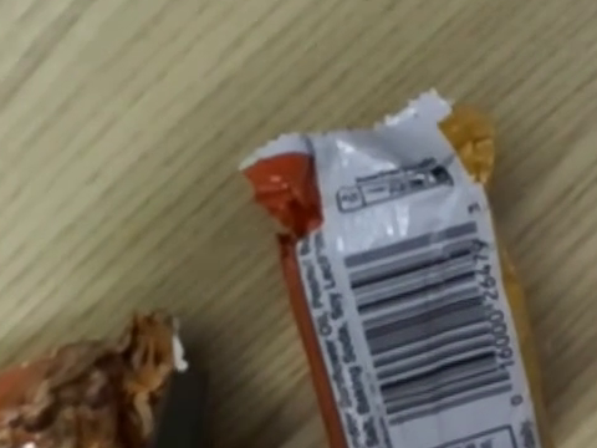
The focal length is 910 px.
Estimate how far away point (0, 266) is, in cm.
18.2
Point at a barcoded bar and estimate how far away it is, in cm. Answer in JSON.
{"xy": [429, 360], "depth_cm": 16.1}
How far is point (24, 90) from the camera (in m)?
0.176
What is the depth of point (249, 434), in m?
0.190
